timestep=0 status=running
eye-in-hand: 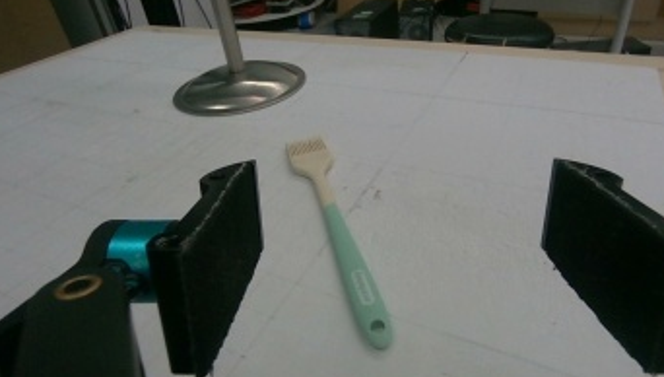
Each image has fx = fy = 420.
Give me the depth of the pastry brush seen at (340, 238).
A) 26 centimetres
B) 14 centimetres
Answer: A
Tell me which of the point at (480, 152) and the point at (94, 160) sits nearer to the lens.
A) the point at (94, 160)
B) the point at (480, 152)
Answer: B
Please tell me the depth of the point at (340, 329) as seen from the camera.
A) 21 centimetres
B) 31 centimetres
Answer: A
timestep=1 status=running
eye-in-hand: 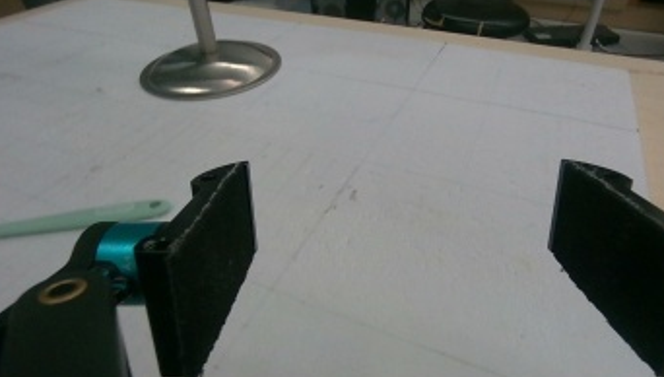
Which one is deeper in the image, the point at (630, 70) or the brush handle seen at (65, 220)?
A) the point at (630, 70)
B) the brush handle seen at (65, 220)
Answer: A
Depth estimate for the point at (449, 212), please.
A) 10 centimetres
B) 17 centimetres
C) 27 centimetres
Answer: C
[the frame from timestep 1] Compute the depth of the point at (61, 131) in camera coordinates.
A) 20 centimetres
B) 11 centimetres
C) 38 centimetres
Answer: C
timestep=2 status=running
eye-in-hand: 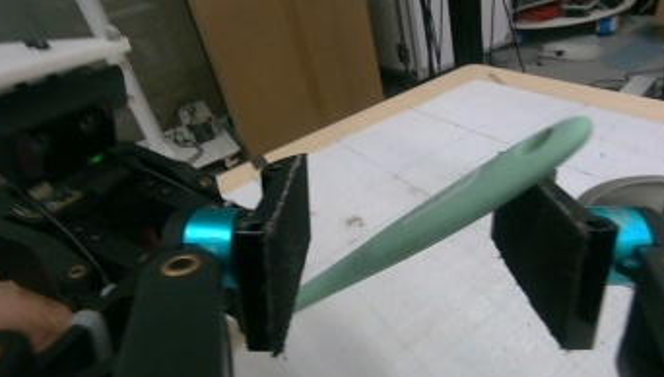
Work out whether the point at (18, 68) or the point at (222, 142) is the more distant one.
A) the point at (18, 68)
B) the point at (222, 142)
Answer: B
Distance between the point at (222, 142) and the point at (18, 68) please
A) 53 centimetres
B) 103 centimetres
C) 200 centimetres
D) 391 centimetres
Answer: C
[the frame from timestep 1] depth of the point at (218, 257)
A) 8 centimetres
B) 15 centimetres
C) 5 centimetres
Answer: A
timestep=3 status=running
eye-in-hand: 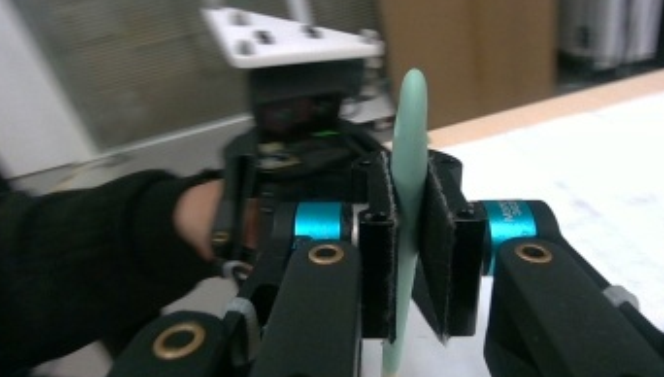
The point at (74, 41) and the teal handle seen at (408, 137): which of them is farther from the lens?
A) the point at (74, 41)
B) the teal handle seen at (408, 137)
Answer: A
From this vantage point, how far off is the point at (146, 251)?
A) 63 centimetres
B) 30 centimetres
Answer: B
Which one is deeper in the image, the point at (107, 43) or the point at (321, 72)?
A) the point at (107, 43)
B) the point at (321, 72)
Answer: A
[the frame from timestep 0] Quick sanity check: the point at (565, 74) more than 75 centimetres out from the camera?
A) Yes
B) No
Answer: B
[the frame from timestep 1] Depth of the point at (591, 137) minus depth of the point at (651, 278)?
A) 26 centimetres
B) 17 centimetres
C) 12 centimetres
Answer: A
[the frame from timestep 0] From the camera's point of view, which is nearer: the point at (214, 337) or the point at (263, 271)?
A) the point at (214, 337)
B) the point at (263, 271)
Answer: A
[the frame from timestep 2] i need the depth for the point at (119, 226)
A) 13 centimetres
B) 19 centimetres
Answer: B
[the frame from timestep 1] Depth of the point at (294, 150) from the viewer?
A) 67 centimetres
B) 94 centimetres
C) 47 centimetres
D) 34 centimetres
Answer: D
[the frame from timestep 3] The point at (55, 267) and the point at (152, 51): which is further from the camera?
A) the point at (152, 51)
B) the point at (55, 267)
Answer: A
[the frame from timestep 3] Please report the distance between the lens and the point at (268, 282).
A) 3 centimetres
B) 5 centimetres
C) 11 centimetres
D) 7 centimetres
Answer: D
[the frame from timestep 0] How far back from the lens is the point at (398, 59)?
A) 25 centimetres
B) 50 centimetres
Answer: B
